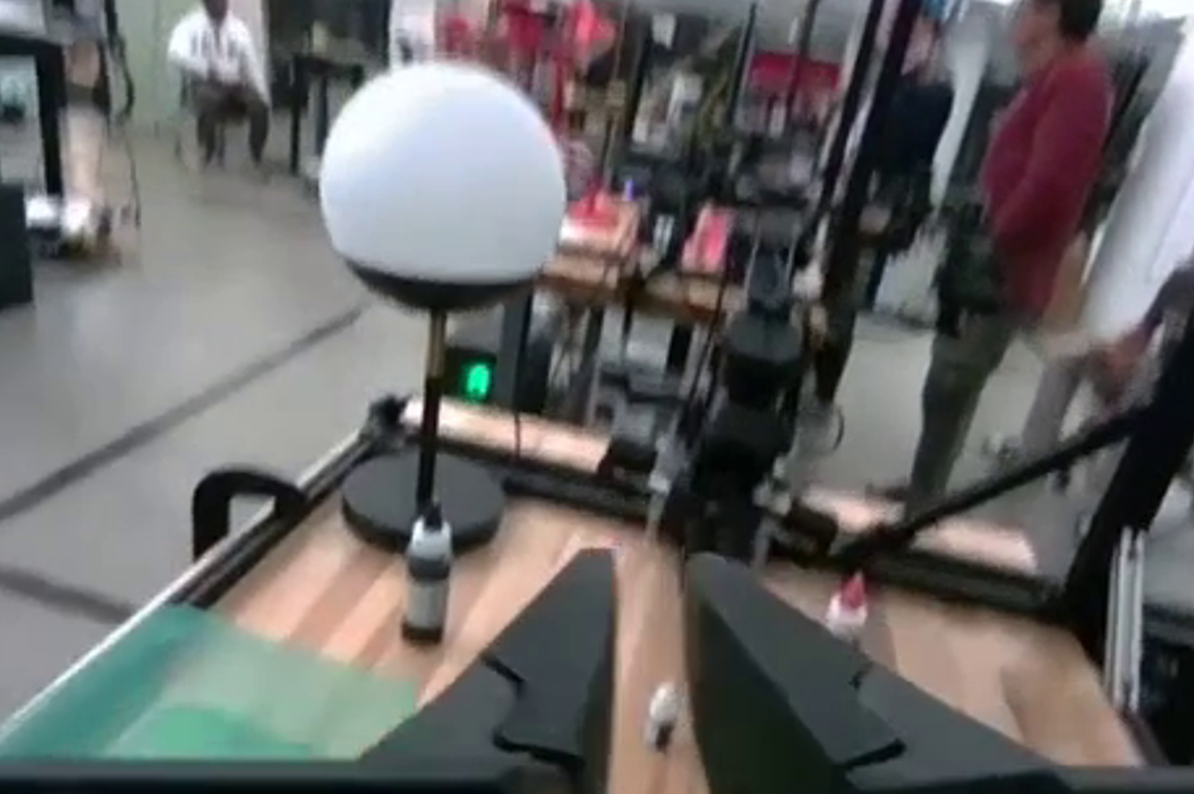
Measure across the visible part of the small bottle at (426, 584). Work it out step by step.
Real size ≈ 10.3 cm
Endpoints: (422, 644), (432, 508)
Apparent size = √((432 − 422)² + (644 − 508)²) = 136 px
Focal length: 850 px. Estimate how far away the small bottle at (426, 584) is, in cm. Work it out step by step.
Distance = focal length × real size / apparent size = 850 × 10.3 / 136 = 64.4 cm
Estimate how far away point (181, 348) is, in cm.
308.7
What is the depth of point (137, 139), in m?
4.381
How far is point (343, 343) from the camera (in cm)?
335.9
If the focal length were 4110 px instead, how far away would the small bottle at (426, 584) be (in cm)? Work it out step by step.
Distance = focal length × real size / apparent size = 4110 × 10.3 / 136 = 311.3 cm
